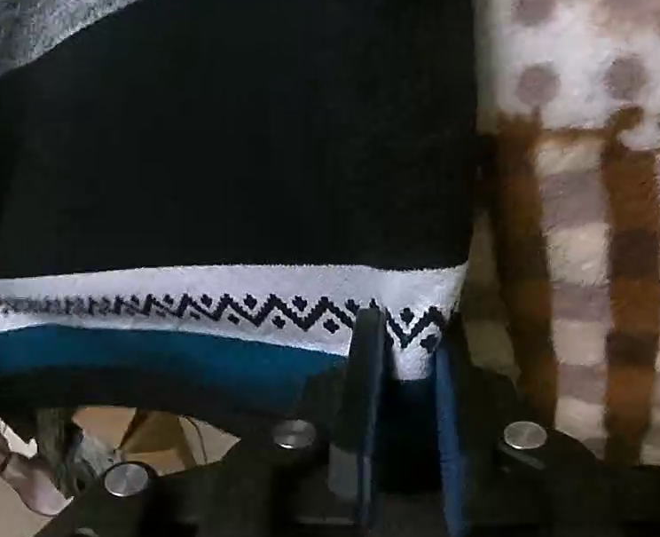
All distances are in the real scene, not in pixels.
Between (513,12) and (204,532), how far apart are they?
0.089m

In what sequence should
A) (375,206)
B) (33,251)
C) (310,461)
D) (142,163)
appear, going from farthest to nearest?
(33,251)
(142,163)
(375,206)
(310,461)

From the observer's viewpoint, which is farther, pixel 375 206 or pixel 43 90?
pixel 43 90

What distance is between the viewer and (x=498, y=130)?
3.43 inches

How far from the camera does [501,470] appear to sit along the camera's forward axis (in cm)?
7.1

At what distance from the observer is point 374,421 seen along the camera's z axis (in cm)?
8.4

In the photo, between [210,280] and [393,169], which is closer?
[393,169]

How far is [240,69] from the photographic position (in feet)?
0.355

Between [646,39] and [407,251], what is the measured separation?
0.055 metres

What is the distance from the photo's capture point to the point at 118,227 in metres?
0.141

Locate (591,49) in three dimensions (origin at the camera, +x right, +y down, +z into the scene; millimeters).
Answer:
(40, -34, 73)

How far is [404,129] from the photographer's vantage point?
0.091m

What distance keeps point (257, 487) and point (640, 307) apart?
0.225 feet

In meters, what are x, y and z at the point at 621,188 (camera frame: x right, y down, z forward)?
(0.047, -0.012, 0.078)

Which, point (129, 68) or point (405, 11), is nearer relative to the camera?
point (405, 11)

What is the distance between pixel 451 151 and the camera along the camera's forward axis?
0.295ft

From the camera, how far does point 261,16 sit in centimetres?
10.2

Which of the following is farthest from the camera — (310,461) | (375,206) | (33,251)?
(33,251)

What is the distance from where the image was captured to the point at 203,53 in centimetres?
11.2

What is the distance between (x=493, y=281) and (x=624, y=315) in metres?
0.026

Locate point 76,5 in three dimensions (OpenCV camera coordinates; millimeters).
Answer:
(-76, -71, 131)

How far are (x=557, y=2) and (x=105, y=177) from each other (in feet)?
0.388

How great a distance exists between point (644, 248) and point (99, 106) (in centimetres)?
13.1
